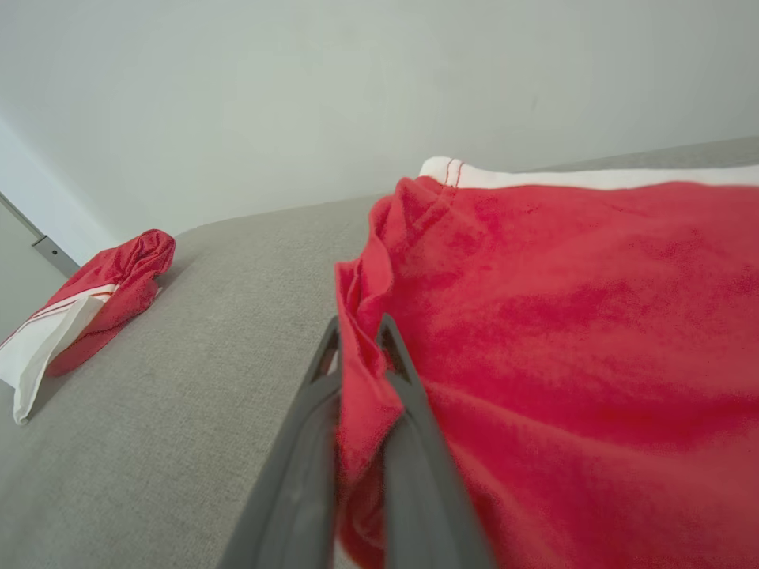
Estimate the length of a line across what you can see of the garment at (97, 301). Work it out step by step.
Real size ≈ 21.1 cm
Endpoints: (10, 384), (169, 235)
Size in the image = √((169 - 10)² + (384 - 235)²) = 218 px
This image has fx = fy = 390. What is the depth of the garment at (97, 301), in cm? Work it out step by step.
Distance = focal length · real size / size in the image = 390 · 21.1 / 218 = 37.7 cm
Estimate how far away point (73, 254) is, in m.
1.042
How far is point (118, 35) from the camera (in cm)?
59.3
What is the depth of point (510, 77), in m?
0.423
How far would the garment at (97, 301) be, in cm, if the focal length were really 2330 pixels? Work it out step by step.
Distance = focal length · real size / size in the image = 2330 · 21.1 / 218 = 225.5 cm
